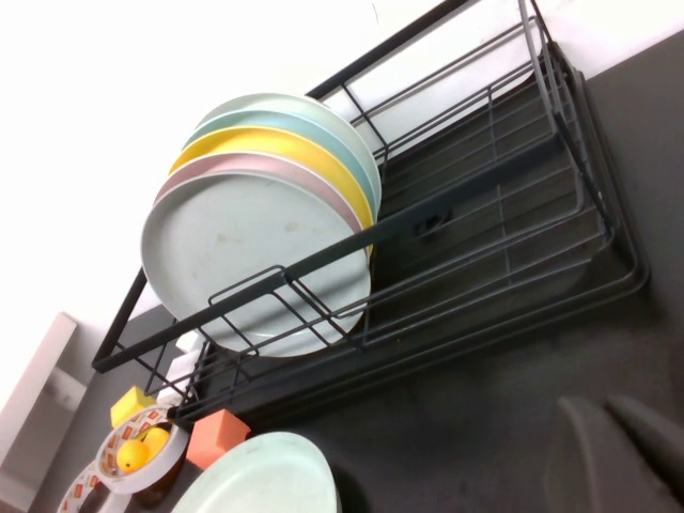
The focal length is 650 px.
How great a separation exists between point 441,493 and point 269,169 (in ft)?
0.813

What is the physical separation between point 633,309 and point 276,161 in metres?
0.260

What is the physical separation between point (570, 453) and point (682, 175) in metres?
0.414

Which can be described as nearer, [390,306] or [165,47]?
[390,306]

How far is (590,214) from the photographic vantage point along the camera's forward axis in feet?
1.541

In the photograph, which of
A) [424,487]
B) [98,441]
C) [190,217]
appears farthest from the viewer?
[98,441]

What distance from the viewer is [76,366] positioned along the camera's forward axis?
1.008 metres

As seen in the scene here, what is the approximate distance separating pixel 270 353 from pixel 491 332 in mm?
194

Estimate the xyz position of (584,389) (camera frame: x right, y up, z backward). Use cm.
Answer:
(14.7, -7.1, -39.4)

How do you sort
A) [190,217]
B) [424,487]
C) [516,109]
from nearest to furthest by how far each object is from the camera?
[424,487]
[190,217]
[516,109]

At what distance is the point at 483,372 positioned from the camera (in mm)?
447

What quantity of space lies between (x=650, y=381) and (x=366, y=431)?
0.650ft

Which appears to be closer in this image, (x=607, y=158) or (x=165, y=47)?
(x=607, y=158)

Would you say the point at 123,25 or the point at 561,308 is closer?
the point at 561,308

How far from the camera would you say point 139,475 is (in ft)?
1.912

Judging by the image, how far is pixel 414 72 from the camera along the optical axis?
2.146 ft

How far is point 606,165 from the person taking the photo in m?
0.496

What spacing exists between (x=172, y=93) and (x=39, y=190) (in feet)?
0.779

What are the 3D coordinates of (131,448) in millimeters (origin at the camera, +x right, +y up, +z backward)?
(-190, -162, -599)

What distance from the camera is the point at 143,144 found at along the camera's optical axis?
0.739 m

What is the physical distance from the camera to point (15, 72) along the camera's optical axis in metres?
0.688

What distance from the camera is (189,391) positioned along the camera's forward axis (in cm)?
63.6

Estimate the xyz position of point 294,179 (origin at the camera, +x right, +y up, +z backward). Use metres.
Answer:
(-0.033, 0.067, -0.467)
